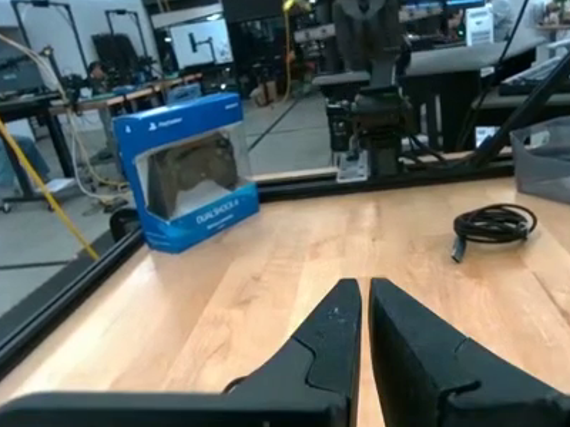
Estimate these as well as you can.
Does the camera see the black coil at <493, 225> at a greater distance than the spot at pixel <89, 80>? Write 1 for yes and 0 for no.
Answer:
0
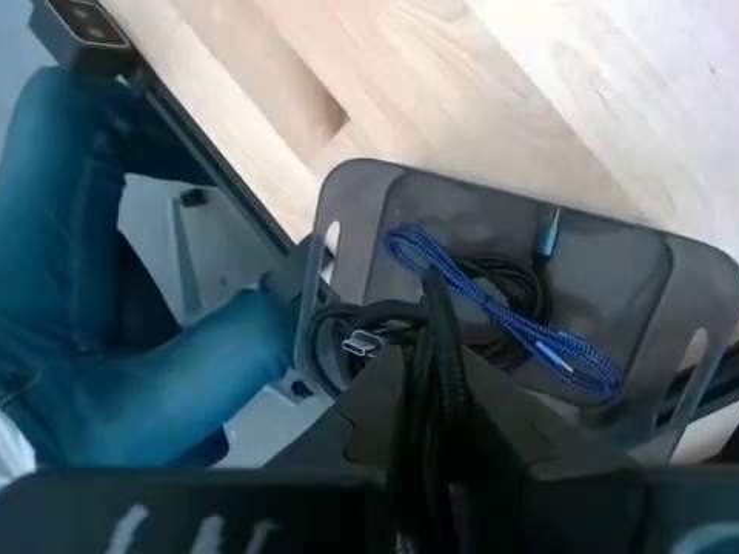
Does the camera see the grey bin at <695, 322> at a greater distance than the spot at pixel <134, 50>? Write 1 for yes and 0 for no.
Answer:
0
